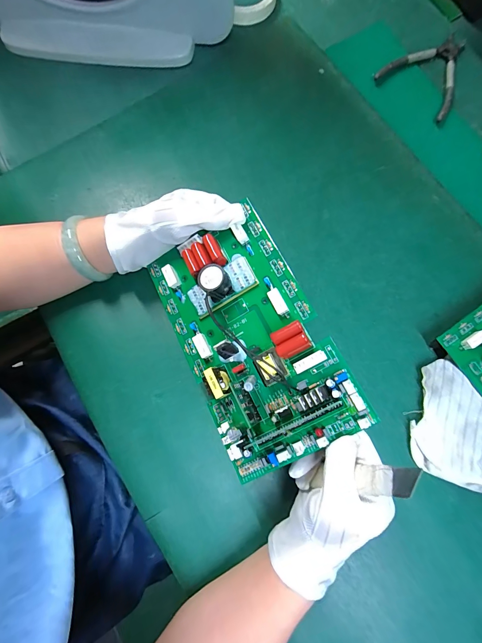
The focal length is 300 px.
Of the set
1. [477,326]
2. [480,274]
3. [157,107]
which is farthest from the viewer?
[157,107]

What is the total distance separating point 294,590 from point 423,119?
0.559 meters

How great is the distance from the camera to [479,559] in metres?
0.306

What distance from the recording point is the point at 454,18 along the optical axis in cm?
43.5

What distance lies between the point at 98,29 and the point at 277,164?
0.304m

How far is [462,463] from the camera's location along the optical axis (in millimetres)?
295

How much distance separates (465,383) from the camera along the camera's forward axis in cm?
31.3

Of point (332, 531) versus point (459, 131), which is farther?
point (459, 131)

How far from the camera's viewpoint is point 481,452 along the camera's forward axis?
11.60 inches

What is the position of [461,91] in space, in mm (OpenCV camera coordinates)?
(304, -317, 408)

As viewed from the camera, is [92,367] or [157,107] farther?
[157,107]

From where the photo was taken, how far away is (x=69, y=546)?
0.284m

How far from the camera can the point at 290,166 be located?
1.253 feet

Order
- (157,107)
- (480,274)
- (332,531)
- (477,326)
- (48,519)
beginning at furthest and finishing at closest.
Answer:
(157,107) > (480,274) > (477,326) > (48,519) > (332,531)

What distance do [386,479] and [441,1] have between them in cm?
65.6

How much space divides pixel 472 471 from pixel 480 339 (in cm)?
13.1

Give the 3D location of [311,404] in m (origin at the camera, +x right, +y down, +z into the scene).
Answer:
(0.055, 0.064, 0.231)

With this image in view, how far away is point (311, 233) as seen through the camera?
37.1 cm

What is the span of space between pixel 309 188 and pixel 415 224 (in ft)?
0.467

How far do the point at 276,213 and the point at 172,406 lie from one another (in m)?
0.263

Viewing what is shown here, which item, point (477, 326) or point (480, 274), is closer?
point (477, 326)

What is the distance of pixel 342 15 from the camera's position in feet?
1.438

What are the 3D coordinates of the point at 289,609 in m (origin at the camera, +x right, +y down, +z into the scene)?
(0.040, 0.233, 0.240)
